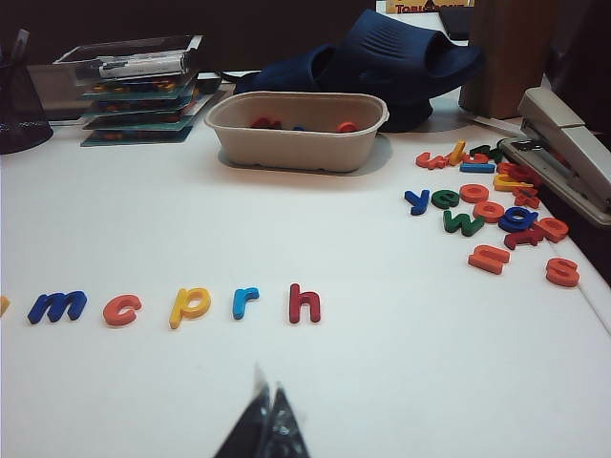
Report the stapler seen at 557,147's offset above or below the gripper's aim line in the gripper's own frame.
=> 5.9 cm down
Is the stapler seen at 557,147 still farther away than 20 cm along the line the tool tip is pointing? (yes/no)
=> yes
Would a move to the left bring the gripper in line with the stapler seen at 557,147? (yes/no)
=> no
